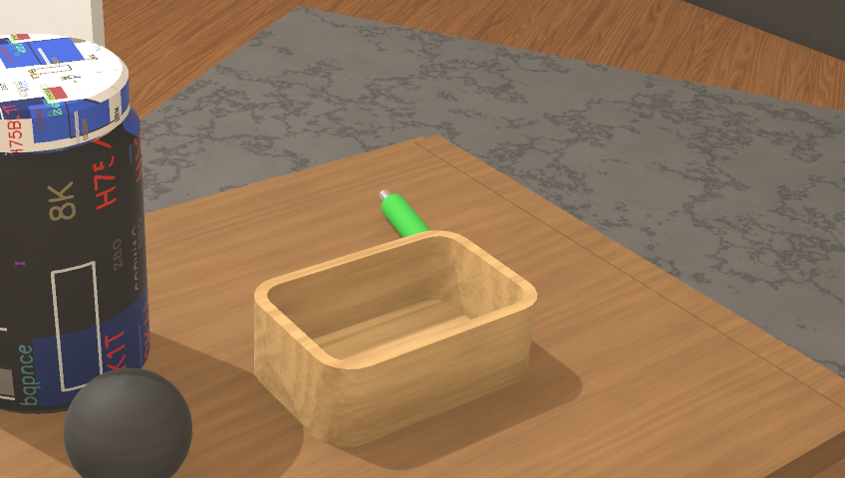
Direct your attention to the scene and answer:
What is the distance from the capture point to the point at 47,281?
40.8cm

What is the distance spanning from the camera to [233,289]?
1.695ft

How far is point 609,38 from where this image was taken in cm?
334.2

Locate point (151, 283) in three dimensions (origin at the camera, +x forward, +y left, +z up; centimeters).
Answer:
(51.6, 10.9, -1.8)

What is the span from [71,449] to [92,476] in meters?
0.010

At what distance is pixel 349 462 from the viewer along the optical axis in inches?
16.90

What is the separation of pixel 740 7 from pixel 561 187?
2436 mm

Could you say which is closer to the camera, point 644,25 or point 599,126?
point 599,126

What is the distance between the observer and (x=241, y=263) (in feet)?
1.753

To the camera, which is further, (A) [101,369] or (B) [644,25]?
(B) [644,25]

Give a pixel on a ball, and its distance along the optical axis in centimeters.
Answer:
(128, 426), 38.6 centimeters

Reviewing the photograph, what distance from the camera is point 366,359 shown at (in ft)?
1.394

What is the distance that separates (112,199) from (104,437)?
0.077m

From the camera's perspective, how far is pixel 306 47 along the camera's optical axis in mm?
1528

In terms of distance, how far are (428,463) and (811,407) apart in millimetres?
149

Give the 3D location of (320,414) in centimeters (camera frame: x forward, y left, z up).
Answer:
(43.3, 3.5, -6.0)

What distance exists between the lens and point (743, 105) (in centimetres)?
146.6
